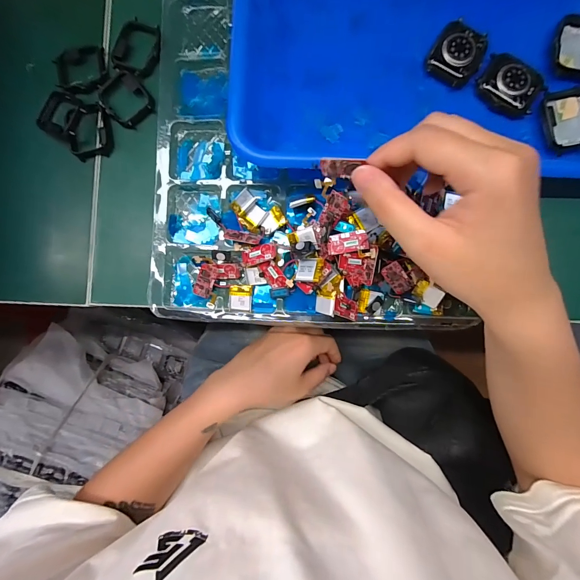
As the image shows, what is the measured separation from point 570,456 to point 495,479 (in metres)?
0.11

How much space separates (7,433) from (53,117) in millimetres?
594

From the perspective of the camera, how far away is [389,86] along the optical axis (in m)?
0.25

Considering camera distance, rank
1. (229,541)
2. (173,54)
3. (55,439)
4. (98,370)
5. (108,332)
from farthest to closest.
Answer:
(108,332)
(98,370)
(55,439)
(173,54)
(229,541)

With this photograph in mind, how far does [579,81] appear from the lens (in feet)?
0.82

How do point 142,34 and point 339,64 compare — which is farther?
point 142,34

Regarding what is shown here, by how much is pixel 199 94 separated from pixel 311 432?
1.046ft

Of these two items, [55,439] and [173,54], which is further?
[55,439]

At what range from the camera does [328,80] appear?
25.1cm

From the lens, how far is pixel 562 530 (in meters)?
0.22

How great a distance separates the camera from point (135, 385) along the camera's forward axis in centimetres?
74.5

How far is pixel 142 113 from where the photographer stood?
0.29 meters

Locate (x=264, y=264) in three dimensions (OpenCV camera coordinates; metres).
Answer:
(-0.020, -0.020, 0.259)

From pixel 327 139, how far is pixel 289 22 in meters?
0.09

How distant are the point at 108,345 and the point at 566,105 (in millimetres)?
918

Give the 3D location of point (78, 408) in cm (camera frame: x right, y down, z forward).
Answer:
(-41.4, 23.2, 65.0)

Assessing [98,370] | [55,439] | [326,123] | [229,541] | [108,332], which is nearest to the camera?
[229,541]

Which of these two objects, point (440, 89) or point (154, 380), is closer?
point (440, 89)

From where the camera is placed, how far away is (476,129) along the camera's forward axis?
0.562ft

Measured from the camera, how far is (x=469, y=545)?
20.6 centimetres

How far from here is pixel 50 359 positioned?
0.71 meters

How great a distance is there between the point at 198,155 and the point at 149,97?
6.6 cm

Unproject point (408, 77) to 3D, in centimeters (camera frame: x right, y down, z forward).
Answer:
(9.0, -16.3, 25.4)
